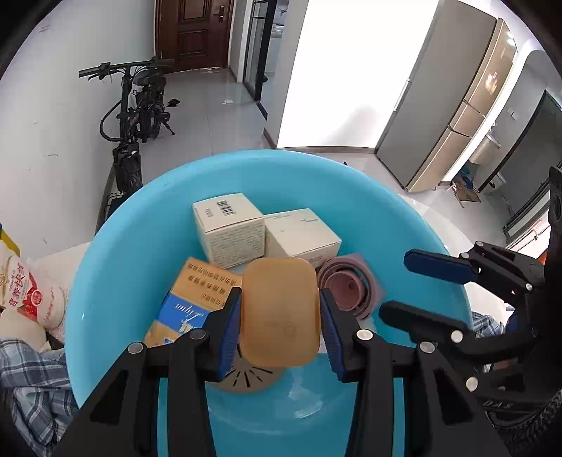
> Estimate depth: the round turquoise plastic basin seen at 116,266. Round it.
12 cm
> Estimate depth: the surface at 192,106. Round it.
184 cm
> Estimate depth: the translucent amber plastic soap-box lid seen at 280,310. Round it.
11 cm
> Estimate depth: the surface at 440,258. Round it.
12 cm
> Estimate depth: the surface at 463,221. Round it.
161 cm
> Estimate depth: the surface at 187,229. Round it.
18 cm
